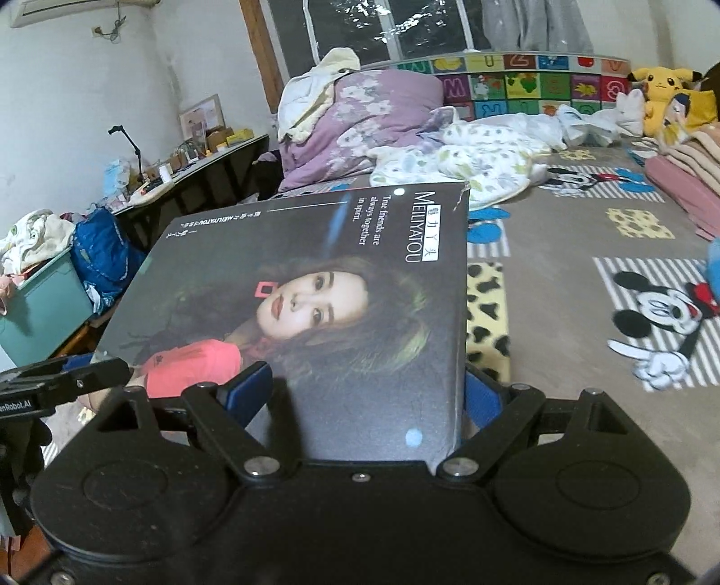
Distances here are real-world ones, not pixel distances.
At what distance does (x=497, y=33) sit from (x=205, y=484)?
171.9 cm

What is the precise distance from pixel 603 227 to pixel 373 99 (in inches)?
38.06

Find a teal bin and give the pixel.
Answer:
(40, 306)

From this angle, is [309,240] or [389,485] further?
[309,240]

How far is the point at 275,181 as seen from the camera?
5.364ft

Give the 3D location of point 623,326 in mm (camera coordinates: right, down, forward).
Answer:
(359, 48, 354)

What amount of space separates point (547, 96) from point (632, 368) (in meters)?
1.488

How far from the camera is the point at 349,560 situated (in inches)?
1.44

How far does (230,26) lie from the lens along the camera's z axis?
1.426 m

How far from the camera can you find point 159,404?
0.244ft

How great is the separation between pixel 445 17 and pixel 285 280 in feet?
5.420

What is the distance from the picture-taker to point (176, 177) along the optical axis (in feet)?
4.343

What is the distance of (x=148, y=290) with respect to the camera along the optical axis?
20.4cm

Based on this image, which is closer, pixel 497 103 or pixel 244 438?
pixel 244 438

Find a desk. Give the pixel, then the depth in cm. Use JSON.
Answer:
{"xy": [193, 171], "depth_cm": 136.9}

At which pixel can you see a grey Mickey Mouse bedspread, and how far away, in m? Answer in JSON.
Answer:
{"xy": [562, 292], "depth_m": 0.440}

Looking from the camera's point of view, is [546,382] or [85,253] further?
[85,253]

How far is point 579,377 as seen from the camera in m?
0.322

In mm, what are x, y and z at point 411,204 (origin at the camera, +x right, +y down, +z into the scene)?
(28, -48, 182)

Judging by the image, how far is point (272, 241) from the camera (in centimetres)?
19.3
